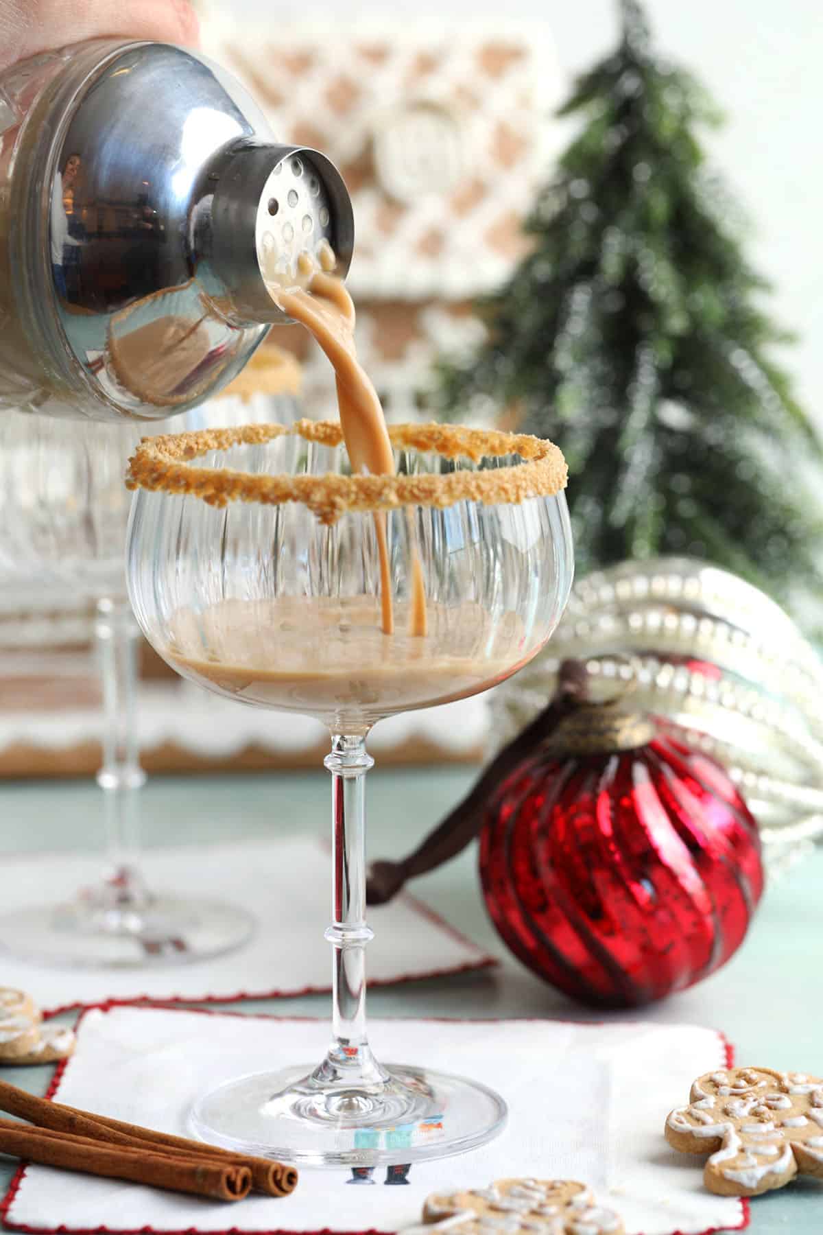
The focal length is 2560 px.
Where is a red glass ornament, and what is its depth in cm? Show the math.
Position in the image: (621, 870)
Edges: (480, 864), (761, 875)
Apparent size = √((761 - 480)² + (875 - 864)²) = 281 px
Real size ≈ 7.4 cm
Depth = focal length × real size / apparent size = 2560 × 7.4 / 281 = 67.4 cm
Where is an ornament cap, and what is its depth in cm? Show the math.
Position in the image: (601, 730)
Edges: (549, 739), (654, 724)
Apparent size = √((654 - 549)² + (739 - 724)²) = 106 px
Real size ≈ 2.8 cm
Depth = focal length × real size / apparent size = 2560 × 2.8 / 106 = 67.6 cm
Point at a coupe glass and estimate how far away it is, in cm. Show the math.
Position in the image: (325, 656)
Edges: (337, 427), (350, 1162)
Apparent size = √((350 - 337)² + (1162 - 427)²) = 735 px
Real size ≈ 16.5 cm
Depth = focal length × real size / apparent size = 2560 × 16.5 / 735 = 57.5 cm
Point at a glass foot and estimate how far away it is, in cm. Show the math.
Position in the image: (350, 1117)
Edges: (190, 1119), (503, 1117)
Apparent size = √((503 - 190)² + (1119 - 1117)²) = 313 px
Real size ≈ 7.4 cm
Depth = focal length × real size / apparent size = 2560 × 7.4 / 313 = 60.5 cm
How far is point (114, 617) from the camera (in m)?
0.778
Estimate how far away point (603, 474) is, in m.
0.892
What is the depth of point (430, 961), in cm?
72.0
